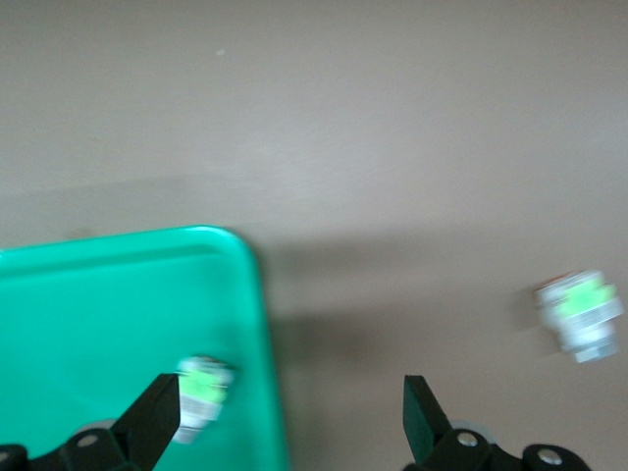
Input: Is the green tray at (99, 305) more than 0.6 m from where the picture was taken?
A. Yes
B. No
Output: B
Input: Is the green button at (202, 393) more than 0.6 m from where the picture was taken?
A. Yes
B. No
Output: B
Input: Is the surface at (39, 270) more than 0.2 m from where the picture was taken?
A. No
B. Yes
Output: B
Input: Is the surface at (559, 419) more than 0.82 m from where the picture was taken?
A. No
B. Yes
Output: A
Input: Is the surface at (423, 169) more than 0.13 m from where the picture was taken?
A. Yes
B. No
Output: A
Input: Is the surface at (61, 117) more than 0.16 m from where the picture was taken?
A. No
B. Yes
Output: B
